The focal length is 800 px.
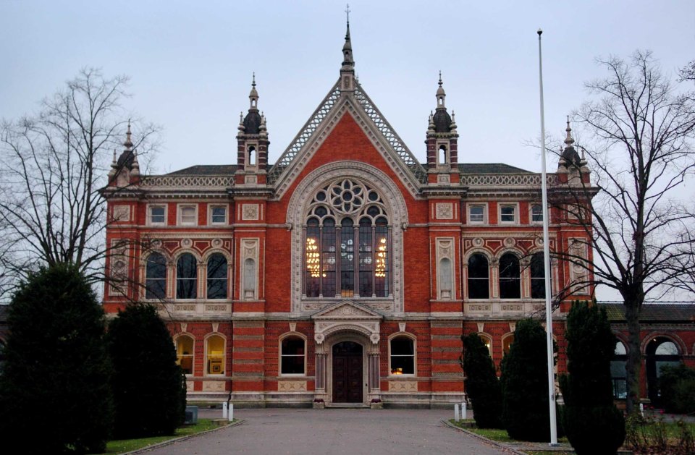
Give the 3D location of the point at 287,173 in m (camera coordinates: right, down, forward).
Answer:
(-3.77, -3.38, 49.66)

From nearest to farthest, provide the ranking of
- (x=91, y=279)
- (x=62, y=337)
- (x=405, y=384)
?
(x=62, y=337) < (x=91, y=279) < (x=405, y=384)

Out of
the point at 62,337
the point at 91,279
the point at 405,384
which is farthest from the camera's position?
the point at 405,384

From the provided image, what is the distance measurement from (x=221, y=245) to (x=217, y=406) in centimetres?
983

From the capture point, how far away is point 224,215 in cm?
5047

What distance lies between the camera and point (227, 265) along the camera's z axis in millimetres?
49625

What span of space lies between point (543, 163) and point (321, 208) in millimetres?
23974

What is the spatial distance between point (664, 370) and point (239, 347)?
2651 cm

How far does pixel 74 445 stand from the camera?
21891 millimetres

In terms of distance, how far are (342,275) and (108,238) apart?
48.3ft

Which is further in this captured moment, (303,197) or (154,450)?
(303,197)

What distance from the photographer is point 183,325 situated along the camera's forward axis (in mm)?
48750

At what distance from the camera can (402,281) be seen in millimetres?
48719

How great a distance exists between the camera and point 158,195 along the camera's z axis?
5012cm

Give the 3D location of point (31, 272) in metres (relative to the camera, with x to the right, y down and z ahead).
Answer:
(-8.97, 1.27, 22.62)

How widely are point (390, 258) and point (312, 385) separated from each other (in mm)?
9028

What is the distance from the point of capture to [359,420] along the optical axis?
36812mm

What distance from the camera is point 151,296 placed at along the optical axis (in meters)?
48.9

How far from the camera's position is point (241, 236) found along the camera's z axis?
48938 millimetres

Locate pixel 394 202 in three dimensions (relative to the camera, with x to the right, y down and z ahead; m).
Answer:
(2.90, -1.53, 49.56)

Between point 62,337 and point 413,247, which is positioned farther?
point 413,247

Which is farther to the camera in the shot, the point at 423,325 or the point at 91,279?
the point at 423,325

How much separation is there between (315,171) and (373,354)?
11858 mm
